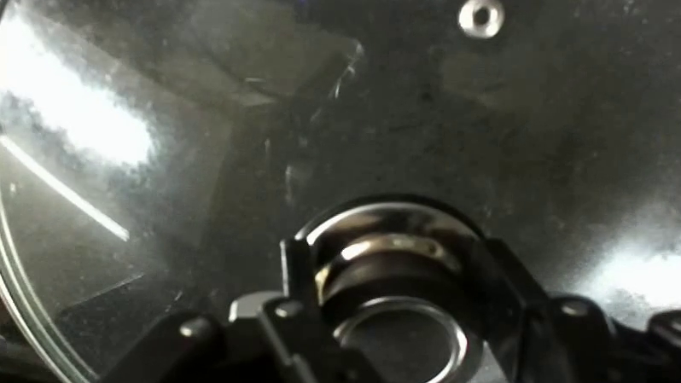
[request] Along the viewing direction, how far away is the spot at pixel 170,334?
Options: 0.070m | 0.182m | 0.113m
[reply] 0.113m
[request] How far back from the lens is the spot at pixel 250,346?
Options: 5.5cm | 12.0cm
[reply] 12.0cm
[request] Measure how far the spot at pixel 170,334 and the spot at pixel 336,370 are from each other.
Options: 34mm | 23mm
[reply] 34mm
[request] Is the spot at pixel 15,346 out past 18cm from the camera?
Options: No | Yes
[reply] Yes
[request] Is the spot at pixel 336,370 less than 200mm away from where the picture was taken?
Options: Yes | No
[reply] Yes
